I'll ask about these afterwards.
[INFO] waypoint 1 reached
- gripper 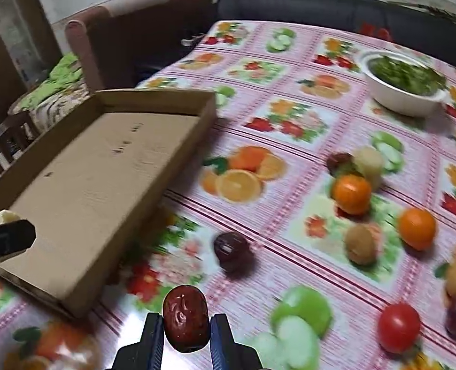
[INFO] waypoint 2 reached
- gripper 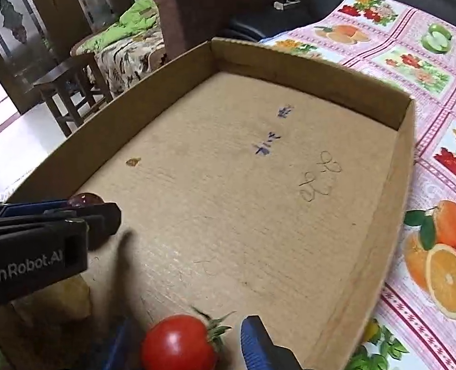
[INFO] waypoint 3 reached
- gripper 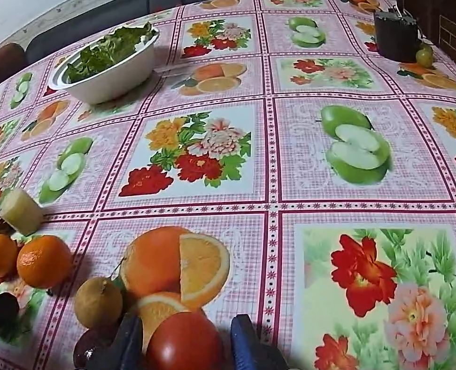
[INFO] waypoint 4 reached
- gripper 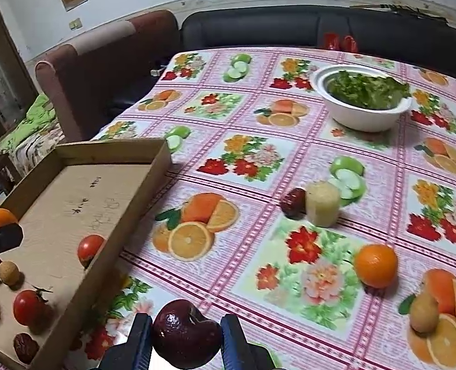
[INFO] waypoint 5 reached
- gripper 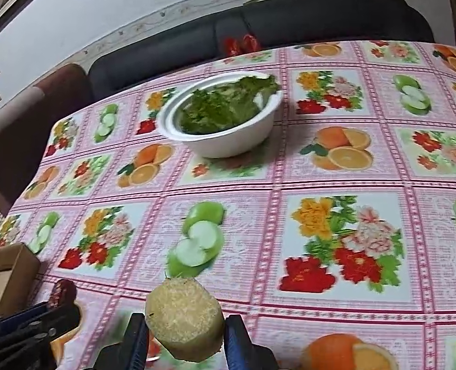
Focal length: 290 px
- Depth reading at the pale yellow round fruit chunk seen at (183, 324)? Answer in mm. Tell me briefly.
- It's roughly 97 millimeters from the lens.
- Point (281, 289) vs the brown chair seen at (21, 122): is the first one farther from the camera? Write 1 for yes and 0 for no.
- 0
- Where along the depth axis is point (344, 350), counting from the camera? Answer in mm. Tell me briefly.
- Depth: 144 millimeters.
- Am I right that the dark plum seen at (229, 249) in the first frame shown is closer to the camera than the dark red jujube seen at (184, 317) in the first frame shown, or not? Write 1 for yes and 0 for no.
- 0
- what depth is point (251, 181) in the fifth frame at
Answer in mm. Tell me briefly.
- I'd say 289 millimeters.
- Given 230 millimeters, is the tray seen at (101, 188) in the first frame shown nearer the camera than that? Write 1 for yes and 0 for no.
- 0
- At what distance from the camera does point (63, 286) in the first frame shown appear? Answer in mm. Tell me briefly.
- 199 millimeters from the camera.
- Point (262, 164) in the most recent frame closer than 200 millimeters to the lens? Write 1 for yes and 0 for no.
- 0
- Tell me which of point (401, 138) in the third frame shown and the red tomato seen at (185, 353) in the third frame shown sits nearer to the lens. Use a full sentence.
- The red tomato seen at (185, 353) in the third frame shown is nearer.
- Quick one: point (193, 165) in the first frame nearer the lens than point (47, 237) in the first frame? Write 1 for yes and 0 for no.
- 0
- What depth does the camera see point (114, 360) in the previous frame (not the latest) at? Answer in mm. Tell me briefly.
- It's 72 millimeters away.
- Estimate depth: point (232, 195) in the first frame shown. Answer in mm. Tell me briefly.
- Maybe 269 millimeters.
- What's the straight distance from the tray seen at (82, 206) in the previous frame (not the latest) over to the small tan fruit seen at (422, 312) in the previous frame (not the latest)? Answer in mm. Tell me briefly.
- Close to 365 millimeters.
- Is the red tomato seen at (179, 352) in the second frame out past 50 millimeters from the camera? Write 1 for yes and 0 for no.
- 1
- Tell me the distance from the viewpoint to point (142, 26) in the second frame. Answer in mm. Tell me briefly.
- Roughly 1887 millimeters.
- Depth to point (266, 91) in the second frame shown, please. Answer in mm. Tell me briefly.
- Estimated at 267 millimeters.
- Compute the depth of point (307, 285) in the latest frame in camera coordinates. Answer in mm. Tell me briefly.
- 188 millimeters, roughly.
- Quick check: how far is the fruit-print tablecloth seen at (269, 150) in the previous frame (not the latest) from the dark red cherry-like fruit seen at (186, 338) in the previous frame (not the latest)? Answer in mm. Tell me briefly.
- That's roughly 291 millimeters.
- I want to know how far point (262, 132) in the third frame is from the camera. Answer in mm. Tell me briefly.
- 219 millimeters, roughly.
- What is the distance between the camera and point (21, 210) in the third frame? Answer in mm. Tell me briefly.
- Point (21, 210) in the third frame sits about 183 millimeters away.
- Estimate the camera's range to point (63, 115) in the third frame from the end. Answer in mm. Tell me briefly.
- 343 millimeters, roughly.
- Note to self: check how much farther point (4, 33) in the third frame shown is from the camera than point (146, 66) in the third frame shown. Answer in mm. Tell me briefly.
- Just about 1027 millimeters.
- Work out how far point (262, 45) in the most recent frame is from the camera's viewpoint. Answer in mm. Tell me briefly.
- About 1218 millimeters from the camera.
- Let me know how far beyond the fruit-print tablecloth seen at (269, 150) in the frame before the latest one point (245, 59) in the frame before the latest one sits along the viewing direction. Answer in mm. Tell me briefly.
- Estimated 191 millimeters.
